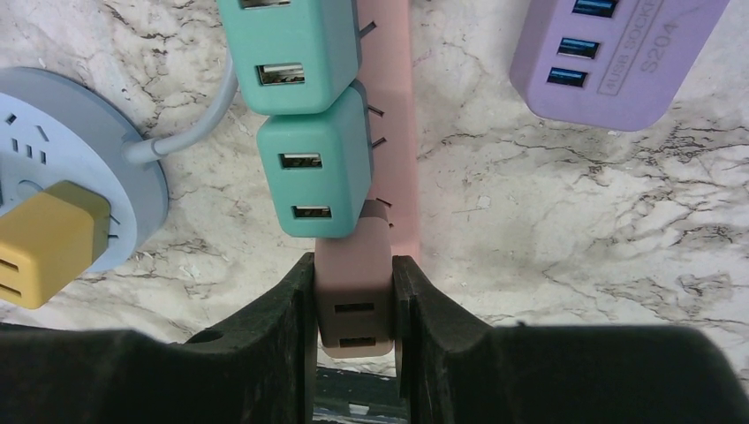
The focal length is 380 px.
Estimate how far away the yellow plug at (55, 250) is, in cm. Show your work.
Physical size ≈ 4.0 cm
Opposite edges: (18, 206), (76, 276)
Size in the image = √((76 - 18)² + (276 - 206)²) = 91 px
Distance from the camera = focal length × physical size / size in the image = 380 × 4.0 / 91 = 16.7 cm
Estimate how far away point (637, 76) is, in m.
0.125
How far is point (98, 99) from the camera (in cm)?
18.4
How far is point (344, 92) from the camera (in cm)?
11.8
